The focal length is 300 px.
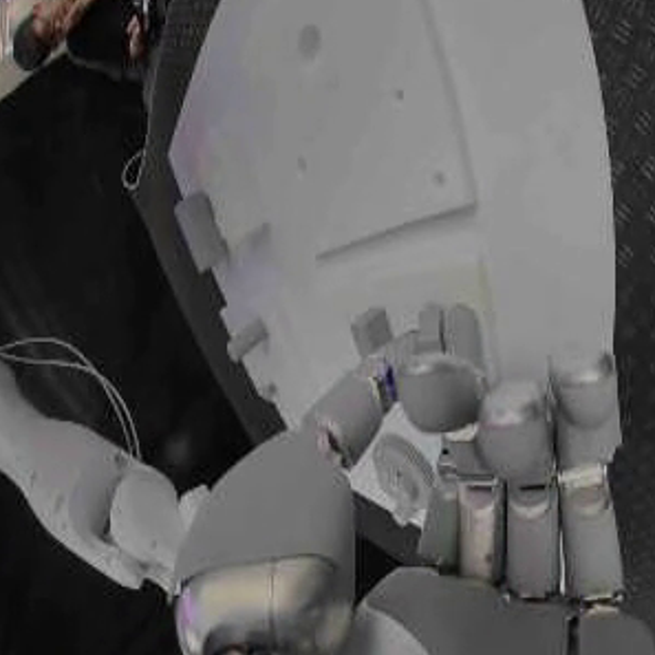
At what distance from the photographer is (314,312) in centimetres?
21.5

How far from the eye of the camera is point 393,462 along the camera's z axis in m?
0.208

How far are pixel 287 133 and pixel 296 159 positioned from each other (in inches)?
0.52

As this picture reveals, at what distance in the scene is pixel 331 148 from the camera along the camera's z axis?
140 millimetres

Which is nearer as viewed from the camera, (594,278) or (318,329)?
(594,278)

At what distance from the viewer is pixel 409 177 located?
0.115 metres

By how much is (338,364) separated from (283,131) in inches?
5.11

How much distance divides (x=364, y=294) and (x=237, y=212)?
5.03 inches

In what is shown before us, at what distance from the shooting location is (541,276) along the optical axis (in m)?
0.096

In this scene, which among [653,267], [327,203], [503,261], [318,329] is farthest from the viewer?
[318,329]

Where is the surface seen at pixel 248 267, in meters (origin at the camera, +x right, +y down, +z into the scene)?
(-0.072, -0.043, 0.273)

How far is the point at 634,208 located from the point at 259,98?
189mm

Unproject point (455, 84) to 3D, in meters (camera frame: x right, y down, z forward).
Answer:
(0.041, -0.074, 0.094)

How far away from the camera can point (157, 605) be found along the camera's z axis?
1056 millimetres

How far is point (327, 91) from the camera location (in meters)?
0.129

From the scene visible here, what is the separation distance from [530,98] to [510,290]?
60 mm

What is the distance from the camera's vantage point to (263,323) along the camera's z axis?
0.269m

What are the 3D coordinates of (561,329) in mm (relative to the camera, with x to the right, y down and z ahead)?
(91, -3, 95)

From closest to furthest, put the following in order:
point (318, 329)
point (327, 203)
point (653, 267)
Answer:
1. point (653, 267)
2. point (327, 203)
3. point (318, 329)

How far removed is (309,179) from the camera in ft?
0.529

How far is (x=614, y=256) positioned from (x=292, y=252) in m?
0.181

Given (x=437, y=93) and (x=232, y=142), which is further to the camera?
(x=232, y=142)

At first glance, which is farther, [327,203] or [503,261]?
[327,203]
